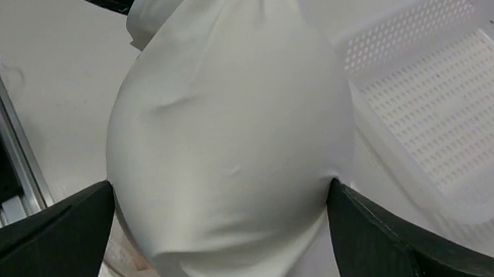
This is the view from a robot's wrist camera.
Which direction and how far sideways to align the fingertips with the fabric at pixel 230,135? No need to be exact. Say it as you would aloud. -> right: five millimetres
